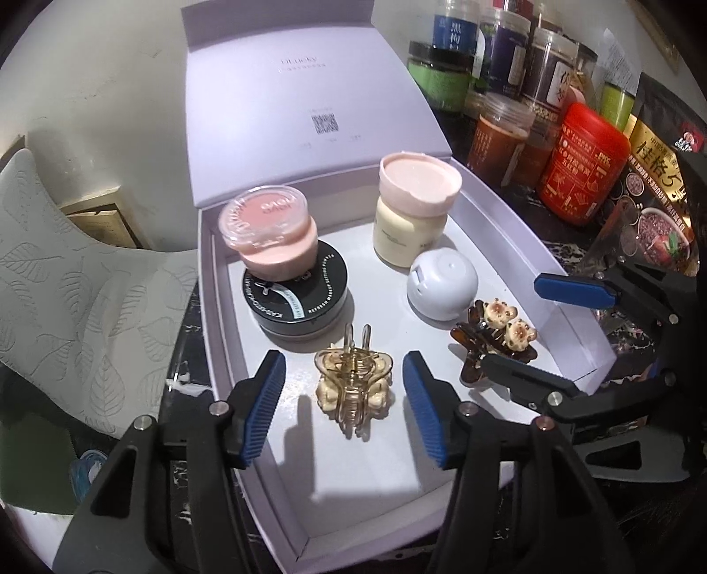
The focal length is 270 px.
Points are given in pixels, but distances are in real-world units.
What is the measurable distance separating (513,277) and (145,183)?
2.299 feet

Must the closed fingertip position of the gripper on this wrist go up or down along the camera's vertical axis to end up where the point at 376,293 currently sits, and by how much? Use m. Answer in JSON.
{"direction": "up", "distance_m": 0.027}

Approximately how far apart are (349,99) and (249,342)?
21.7cm

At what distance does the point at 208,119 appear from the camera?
0.175 metres

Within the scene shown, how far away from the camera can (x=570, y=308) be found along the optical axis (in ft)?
0.475

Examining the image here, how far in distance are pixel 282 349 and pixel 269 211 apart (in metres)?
0.088

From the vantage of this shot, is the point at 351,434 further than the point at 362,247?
No

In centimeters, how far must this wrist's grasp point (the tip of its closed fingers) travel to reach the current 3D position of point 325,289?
4.5

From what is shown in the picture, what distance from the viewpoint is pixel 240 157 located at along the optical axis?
17.9 centimetres

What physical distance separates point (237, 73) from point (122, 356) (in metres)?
0.574

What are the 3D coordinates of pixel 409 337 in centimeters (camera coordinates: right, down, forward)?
(4.4, 3.7, 18.0)

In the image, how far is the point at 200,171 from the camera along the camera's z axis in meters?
0.172

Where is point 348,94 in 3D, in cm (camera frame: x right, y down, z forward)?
(0.3, -16.9, 20.1)

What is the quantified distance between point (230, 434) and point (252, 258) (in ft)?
0.331

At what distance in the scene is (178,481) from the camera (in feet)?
0.381

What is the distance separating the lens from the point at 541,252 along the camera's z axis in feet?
0.533

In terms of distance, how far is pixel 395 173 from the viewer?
175 millimetres

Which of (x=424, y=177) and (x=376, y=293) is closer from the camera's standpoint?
(x=424, y=177)

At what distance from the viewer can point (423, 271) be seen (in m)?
0.171

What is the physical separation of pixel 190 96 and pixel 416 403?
0.944ft

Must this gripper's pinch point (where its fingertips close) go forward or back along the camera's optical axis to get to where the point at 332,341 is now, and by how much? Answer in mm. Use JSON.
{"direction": "forward", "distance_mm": 47}

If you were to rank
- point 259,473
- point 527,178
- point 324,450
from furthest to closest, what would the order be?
point 527,178 > point 324,450 > point 259,473

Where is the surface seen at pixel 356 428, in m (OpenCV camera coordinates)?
(0.006, 0.087, 0.145)

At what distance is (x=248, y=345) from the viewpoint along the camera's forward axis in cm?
17.3

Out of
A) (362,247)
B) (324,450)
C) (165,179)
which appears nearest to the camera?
(324,450)

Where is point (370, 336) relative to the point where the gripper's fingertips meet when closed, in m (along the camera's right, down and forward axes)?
(0.017, 0.001, 0.046)
